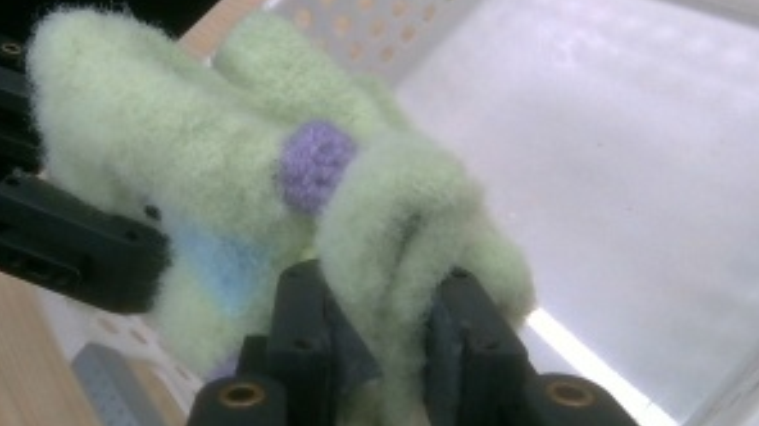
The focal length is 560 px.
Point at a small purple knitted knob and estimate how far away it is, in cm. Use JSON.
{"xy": [319, 147], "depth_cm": 8.8}
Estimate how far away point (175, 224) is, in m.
0.109
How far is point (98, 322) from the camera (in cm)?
19.2
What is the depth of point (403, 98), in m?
0.285
